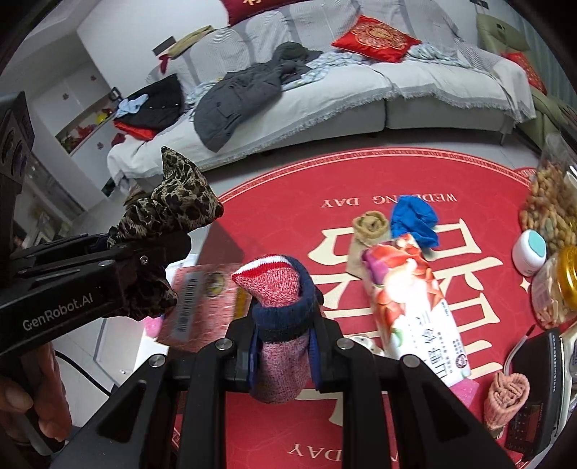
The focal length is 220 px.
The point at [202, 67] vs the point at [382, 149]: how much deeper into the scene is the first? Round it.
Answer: roughly 71 centimeters
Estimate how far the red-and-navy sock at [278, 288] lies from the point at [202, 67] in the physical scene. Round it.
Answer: roughly 176 centimeters
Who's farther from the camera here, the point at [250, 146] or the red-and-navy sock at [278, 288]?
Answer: the point at [250, 146]
